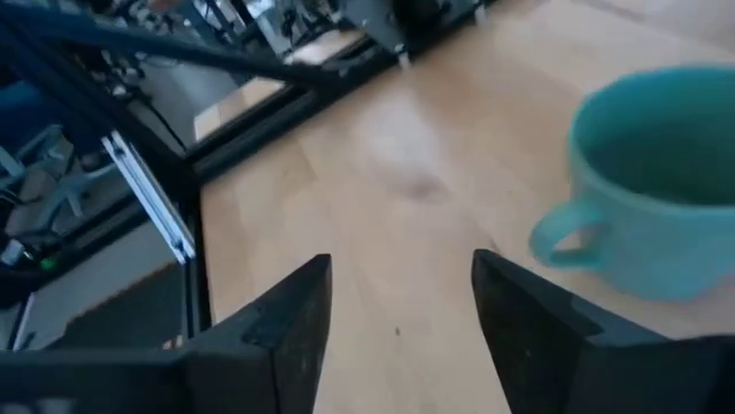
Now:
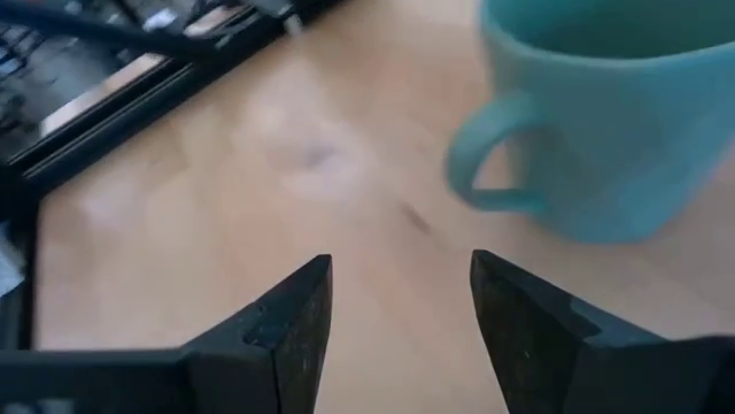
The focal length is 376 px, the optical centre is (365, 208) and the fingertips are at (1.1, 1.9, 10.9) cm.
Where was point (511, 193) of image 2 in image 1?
[578, 257]
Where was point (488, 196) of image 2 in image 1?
[563, 257]
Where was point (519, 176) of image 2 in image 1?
[586, 243]
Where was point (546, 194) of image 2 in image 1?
[605, 260]
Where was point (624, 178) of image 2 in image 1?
[660, 265]
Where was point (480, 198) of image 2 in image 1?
[558, 259]
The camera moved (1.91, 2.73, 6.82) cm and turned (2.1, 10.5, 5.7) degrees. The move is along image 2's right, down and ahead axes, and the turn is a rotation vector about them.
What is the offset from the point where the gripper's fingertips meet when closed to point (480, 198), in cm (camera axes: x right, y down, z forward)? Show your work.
Match in image 1: (558, 259)
Lens distortion: small
With the camera's turn undone = (558, 259) rotated by (-2.1, -10.5, -5.7) degrees = (483, 254)
Shift in y = 254 - 198 = 56 px
Pixels from centre = 254 - 208 = 46 px
Depth = (focal length * move down - pixels from centre * move ahead) / shift = (376 * 2.73 - 46 * 6.82) / 56 = (1026.48 - 313.72) / 56 = 712.76 / 56 = 12.7 cm
Right of the camera = (x - centre x) * depth / focal length = (480 - 365) * 12.7 / 376 = 3.9 cm
Down from the camera = (y - centre y) * depth / focal length = (198 - 208) * 12.7 / 376 = -0.3 cm
From the fingertips = (right, down, depth) - fingertips = (3.9, -0.3, 12.7) - (1.1, 1.9, 10.9) = (2.8, -2.2, 1.8) cm
Between the fingers? no
